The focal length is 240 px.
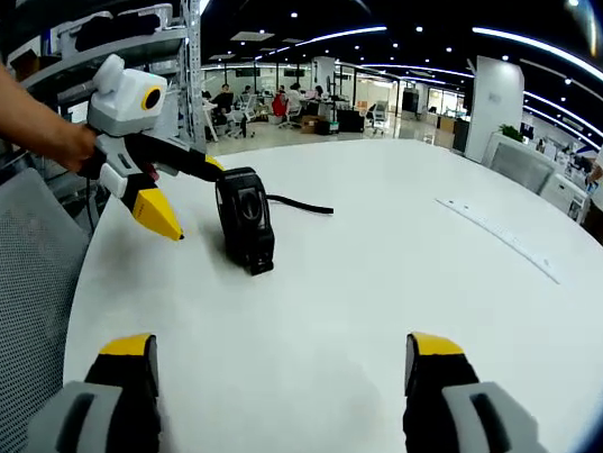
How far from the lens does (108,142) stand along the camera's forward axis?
15.8 cm

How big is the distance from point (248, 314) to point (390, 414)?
0.450 feet

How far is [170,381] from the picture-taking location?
0.123 m

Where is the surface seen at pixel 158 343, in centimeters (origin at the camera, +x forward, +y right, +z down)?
(14.8, -11.2, 9.4)

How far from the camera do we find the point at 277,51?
5.004 metres

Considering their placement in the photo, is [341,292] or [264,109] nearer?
[341,292]

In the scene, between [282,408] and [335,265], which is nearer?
[282,408]

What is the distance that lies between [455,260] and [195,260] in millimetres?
307

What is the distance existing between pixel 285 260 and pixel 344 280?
65 millimetres

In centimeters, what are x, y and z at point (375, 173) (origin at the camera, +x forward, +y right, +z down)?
(49.4, 16.3, -11.4)

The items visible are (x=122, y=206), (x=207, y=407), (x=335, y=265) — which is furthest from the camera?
(x=122, y=206)

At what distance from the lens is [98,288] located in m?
0.183

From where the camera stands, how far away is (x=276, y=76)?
5.231m

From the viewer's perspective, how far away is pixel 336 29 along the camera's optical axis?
3918mm

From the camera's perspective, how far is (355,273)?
0.233 meters

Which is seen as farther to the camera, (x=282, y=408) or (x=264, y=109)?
(x=264, y=109)

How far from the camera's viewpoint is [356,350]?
0.526ft

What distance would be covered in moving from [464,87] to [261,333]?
7.215m

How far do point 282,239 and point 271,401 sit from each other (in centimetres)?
18.3

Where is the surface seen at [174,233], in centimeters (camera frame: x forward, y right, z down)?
(16.0, -9.4, 0.5)

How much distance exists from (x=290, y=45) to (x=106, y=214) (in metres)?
6.403

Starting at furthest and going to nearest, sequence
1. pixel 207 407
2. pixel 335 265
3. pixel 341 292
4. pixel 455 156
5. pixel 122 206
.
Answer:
1. pixel 455 156
2. pixel 122 206
3. pixel 335 265
4. pixel 341 292
5. pixel 207 407

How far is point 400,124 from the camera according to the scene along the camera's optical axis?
5074 millimetres
